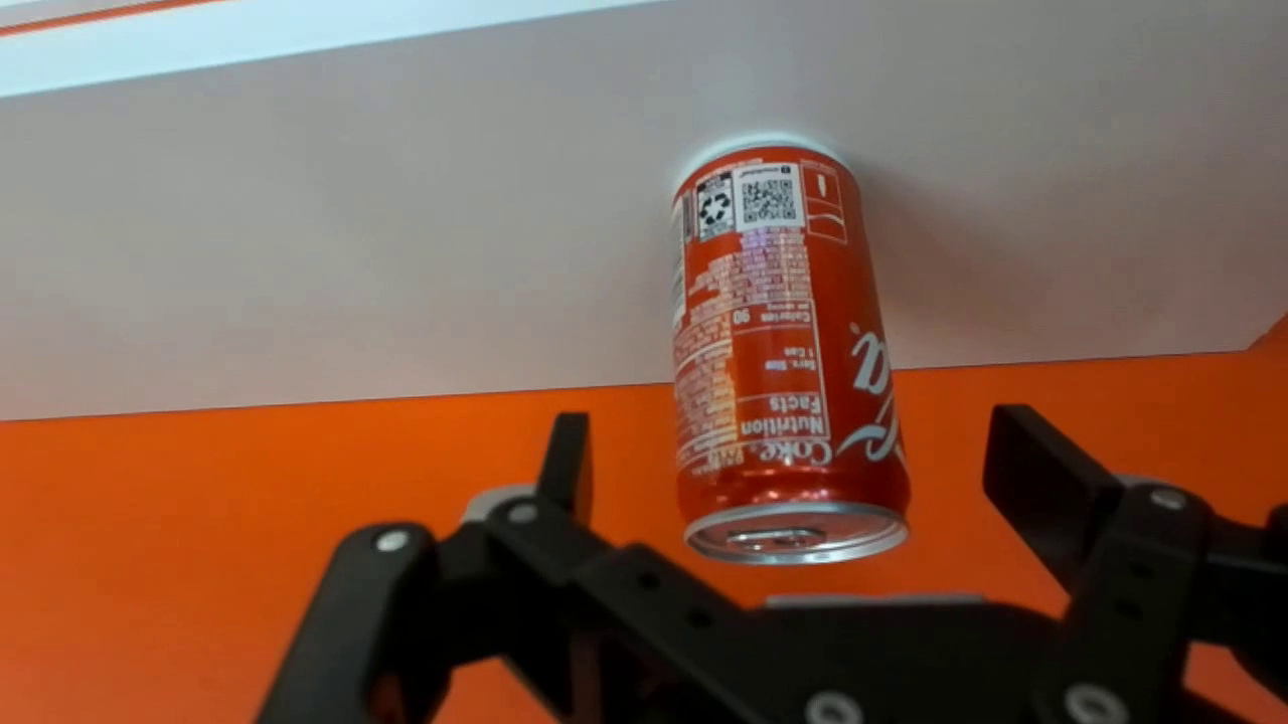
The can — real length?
roughly 11.6 cm
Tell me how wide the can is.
roughly 5.6 cm
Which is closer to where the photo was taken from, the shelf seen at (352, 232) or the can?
the can
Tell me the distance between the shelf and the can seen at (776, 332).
roughly 15.8 cm
